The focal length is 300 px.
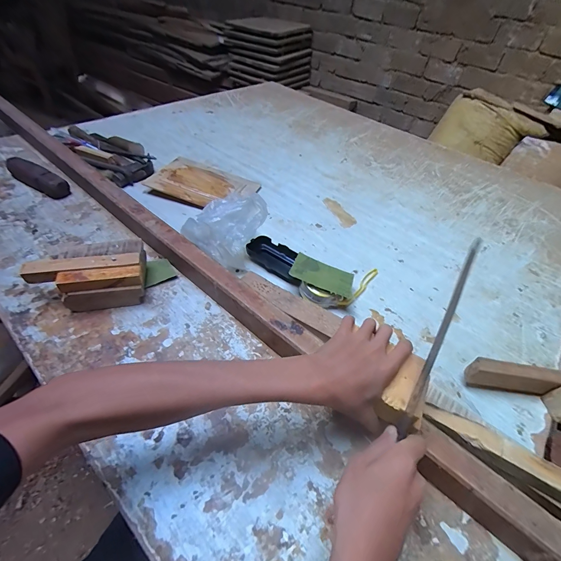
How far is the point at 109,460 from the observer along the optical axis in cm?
32.2

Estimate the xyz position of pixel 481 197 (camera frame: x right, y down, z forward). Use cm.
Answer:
(53.4, -21.9, 80.2)

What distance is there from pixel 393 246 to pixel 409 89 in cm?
154.5

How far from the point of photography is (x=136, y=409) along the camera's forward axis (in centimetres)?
23.5

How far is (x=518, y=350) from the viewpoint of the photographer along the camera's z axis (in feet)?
1.55

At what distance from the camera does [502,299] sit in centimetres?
54.8

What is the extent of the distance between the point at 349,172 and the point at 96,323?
69.8 centimetres

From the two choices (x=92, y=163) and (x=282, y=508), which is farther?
(x=92, y=163)

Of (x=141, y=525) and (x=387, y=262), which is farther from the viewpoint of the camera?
(x=387, y=262)

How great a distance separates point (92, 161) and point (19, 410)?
673 millimetres

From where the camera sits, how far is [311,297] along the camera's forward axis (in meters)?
0.48

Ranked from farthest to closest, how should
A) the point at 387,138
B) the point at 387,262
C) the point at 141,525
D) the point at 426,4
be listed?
the point at 426,4 → the point at 387,138 → the point at 387,262 → the point at 141,525

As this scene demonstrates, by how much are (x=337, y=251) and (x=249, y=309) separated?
0.26 meters

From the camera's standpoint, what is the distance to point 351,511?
232mm

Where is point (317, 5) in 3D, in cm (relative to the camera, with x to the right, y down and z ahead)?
(22.5, -167.2, 183.7)

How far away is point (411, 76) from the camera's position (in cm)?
167.2

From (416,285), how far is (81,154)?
0.81 meters

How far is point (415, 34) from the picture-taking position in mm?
1585

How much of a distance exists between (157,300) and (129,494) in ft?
0.83

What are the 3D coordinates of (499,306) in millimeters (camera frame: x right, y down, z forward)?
(387, 46, 535)

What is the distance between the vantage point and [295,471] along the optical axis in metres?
0.33

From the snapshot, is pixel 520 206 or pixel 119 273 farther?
pixel 520 206

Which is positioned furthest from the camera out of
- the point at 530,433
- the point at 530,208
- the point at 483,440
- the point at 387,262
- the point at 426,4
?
the point at 426,4
